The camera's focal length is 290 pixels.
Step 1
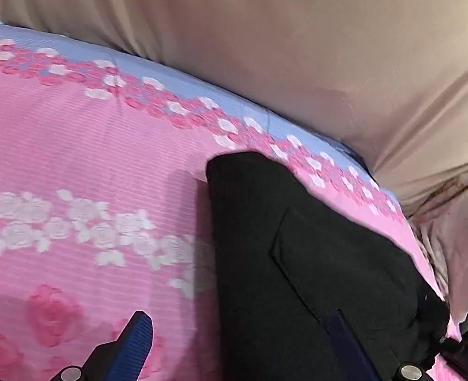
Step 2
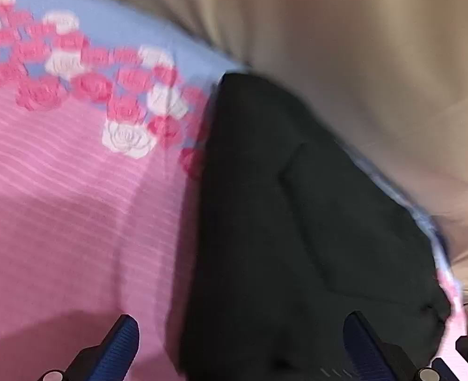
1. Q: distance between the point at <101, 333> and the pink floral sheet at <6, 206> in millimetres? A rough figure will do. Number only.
82
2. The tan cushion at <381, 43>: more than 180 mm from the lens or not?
Yes
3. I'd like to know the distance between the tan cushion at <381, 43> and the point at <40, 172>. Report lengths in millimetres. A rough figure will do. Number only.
309
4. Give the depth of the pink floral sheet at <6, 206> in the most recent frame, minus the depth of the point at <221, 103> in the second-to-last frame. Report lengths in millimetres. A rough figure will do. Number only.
-410
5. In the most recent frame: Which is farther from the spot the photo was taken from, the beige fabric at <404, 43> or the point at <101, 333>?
beige fabric at <404, 43>
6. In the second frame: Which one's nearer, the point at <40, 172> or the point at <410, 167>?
point at <40, 172>
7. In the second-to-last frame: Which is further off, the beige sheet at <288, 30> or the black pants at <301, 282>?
beige sheet
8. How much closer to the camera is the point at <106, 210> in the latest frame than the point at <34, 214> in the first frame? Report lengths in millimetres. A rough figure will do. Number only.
37
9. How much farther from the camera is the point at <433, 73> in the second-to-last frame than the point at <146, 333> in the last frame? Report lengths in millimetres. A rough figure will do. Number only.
367
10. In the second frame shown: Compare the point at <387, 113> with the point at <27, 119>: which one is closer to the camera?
point at <27, 119>
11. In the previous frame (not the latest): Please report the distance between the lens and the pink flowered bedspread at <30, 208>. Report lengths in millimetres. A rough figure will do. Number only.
186
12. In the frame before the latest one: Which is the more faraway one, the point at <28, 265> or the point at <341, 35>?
point at <341, 35>
